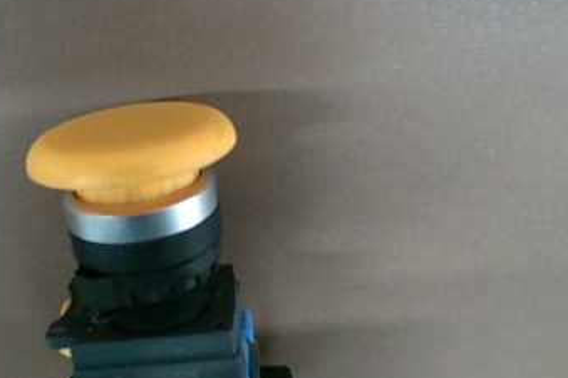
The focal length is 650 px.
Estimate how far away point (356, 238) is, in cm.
15.0
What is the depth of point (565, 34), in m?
0.134
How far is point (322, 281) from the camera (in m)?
0.155
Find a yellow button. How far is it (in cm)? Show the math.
Position in the image: (139, 153)
Edge pixels: (27, 171), (235, 136)
Apparent size = sqrt((235 - 27)**2 + (171 - 136)**2) = 211 px
True size ~ 4.0 cm
Distance = focal length * true size / apparent size = 650 * 4.0 / 211 = 12.3 cm
